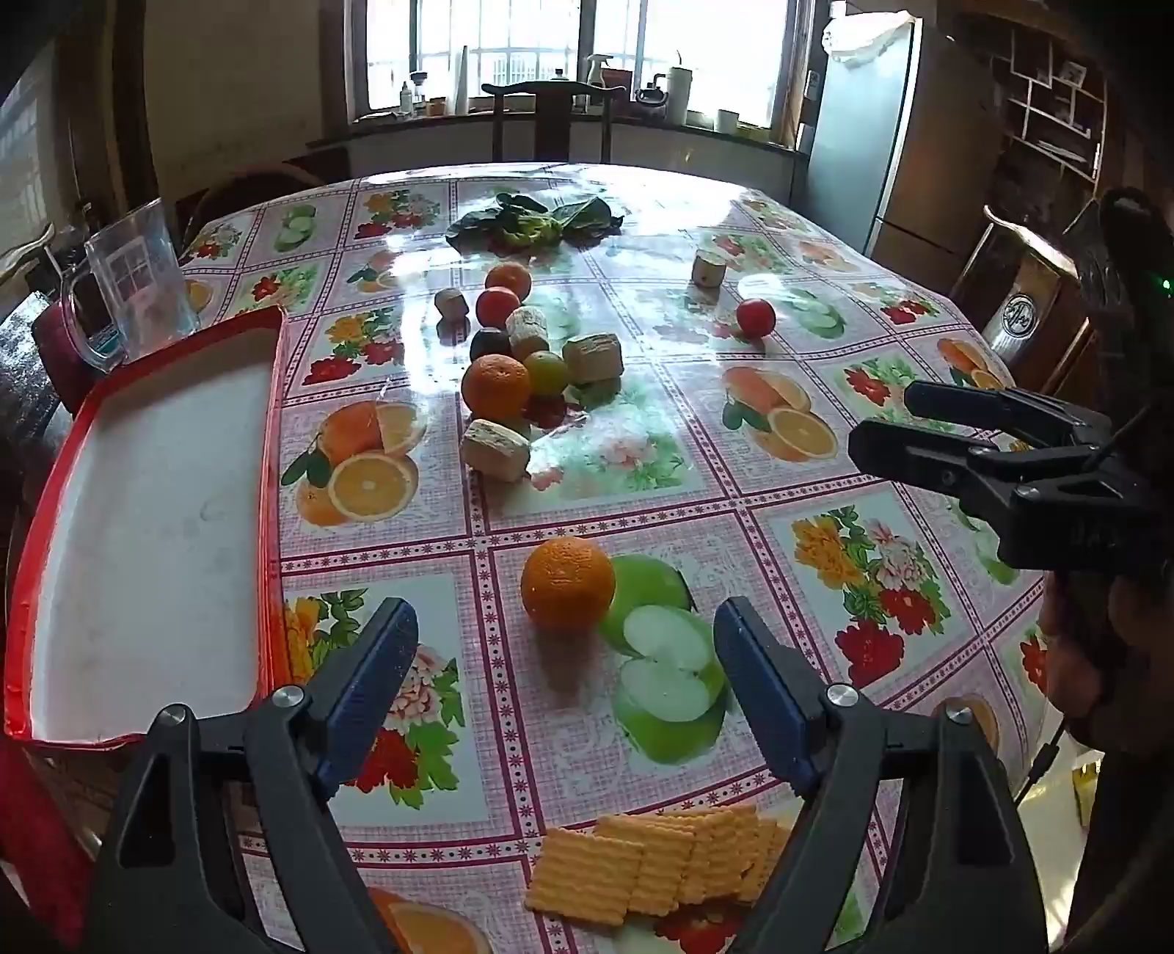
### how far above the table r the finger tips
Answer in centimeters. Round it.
4 centimetres

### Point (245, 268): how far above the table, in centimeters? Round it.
2 centimetres

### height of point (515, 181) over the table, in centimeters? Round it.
4 centimetres

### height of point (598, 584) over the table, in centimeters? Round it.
3 centimetres

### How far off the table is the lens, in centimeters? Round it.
17 centimetres

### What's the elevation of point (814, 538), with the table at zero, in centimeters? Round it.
0 centimetres

